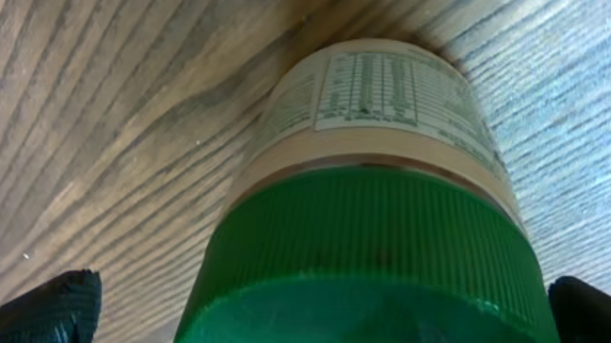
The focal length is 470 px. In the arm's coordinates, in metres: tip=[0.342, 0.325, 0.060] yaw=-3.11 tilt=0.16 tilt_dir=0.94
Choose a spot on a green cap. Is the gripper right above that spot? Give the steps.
Green cap: at (370, 288)
Where the gripper would land: (342, 128)
Gap right in the image ≈ 0.009 m
Gap up in the image ≈ 0.026 m, ignoring height (the point only appears below the landing spot because of the viewpoint)
Image right, in the arm's axes = (cos(yaw), sin(yaw)) = (cos(-3.11), sin(-3.11)) = (-1.000, -0.032)
Image up, in the arm's axes = (-sin(yaw), cos(yaw)) = (0.032, -1.000)
Move = gap right × image right + gap up × image up = 0.009 × (-1.000, -0.032) + 0.026 × (0.032, -1.000) = (-0.008, -0.026) m
Target = tip + move = (0.342, 0.325) + (-0.008, -0.026) = (0.334, 0.299) m
Length of the move = √((-0.008)² + (-0.026)²) = 0.027 m
Lined up (within 0.02 m)? 0.027 ≥ 0.02, so no
